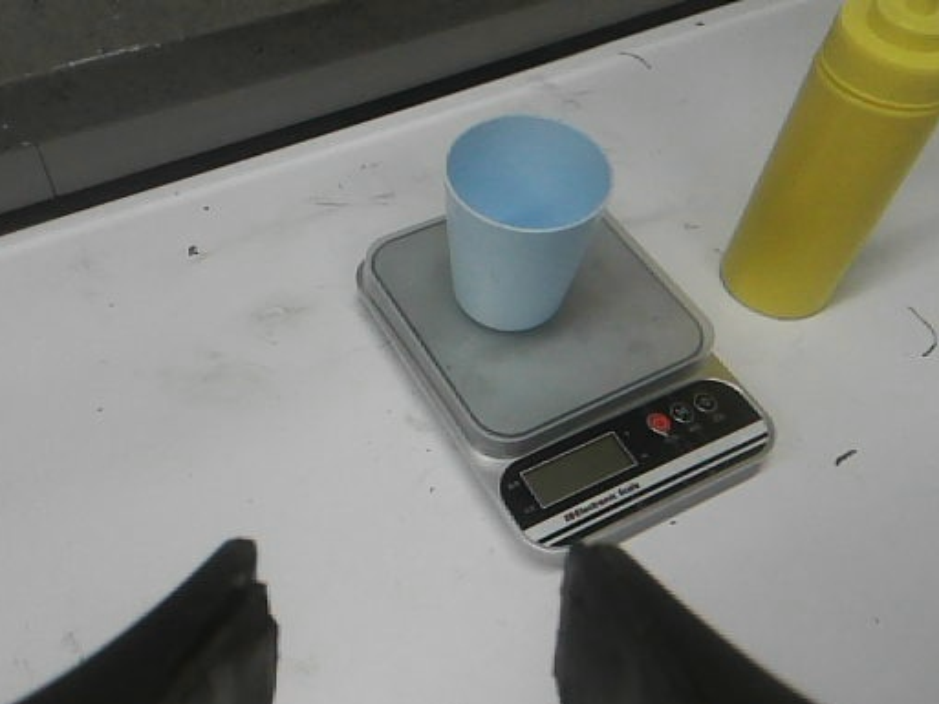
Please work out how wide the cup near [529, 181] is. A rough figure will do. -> 6 centimetres
